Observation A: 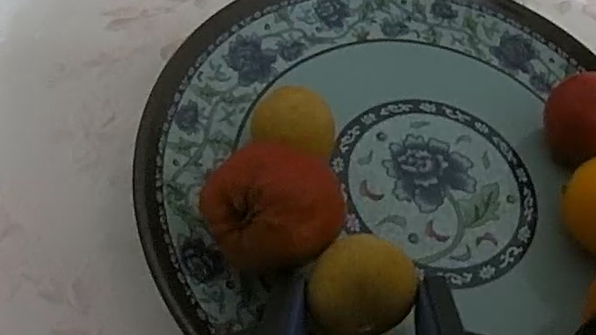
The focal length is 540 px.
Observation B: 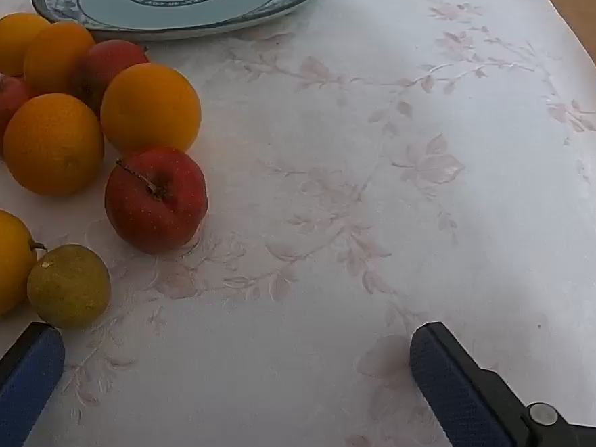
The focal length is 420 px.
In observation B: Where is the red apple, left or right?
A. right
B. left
B.
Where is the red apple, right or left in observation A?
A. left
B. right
B.
